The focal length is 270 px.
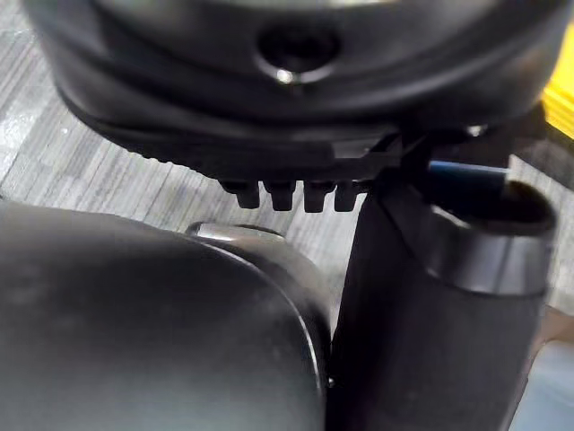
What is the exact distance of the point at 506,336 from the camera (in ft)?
0.149

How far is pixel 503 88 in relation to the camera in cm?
4.3

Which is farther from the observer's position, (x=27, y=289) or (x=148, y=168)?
(x=148, y=168)

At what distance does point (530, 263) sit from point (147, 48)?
2.66 inches

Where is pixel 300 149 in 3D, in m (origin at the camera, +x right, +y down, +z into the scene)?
(0.000, -0.017, 0.058)

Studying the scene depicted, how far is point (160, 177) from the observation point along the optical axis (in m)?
0.569

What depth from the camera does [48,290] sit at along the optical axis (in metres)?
0.045

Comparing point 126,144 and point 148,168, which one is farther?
point 148,168

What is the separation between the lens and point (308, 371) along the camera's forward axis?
64mm

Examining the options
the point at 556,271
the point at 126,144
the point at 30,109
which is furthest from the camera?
the point at 556,271

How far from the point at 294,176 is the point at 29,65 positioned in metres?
0.757

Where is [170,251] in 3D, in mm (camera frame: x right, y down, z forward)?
(-31, 5, 66)

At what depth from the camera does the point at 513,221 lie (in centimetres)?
4.4

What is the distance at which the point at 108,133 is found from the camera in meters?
0.058

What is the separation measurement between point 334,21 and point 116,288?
0.191 feet

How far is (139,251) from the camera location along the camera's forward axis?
0.199 ft

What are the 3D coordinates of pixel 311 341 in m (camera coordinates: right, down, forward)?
(0.004, 0.032, 0.077)

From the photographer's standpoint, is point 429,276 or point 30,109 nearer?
point 429,276

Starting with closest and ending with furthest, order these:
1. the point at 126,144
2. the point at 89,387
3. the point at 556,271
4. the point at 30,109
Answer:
the point at 89,387, the point at 126,144, the point at 30,109, the point at 556,271

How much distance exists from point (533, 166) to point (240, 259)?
905mm

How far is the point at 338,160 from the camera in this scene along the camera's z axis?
0.219 feet

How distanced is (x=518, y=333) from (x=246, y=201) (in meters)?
0.116
